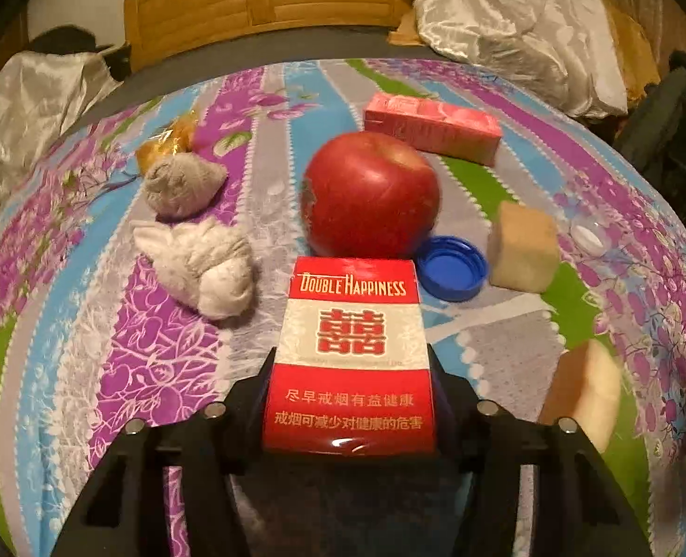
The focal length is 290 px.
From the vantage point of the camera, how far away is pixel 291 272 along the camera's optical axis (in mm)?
153

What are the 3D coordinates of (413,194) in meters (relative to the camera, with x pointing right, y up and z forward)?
(0.033, 0.040, 0.130)

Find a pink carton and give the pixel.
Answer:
(431,125)

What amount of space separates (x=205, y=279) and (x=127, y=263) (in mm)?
95

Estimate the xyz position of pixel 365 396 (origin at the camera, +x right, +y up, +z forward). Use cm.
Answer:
(0.7, -3.9, 8.9)

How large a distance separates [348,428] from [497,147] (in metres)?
0.259

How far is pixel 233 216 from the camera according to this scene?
185 mm

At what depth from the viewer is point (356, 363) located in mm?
98

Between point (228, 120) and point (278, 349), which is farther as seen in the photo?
point (228, 120)

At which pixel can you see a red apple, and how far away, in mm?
(371, 193), 126 mm

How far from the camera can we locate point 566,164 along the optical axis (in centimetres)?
24.3

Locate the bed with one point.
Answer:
(631,303)

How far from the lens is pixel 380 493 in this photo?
0.285 ft

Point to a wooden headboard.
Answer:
(265, 12)

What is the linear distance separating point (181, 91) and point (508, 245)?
2.213ft

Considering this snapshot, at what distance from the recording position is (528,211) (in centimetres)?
14.6

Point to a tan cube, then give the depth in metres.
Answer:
(523,245), 0.134 metres

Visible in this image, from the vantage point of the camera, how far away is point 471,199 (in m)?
0.199

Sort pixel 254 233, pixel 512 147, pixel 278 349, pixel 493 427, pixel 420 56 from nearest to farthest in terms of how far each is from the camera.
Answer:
pixel 493 427, pixel 278 349, pixel 254 233, pixel 512 147, pixel 420 56

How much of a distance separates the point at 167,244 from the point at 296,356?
100 mm

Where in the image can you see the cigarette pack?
[352, 350]

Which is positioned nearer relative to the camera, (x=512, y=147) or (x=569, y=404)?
(x=569, y=404)

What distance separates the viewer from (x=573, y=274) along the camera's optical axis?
149 millimetres
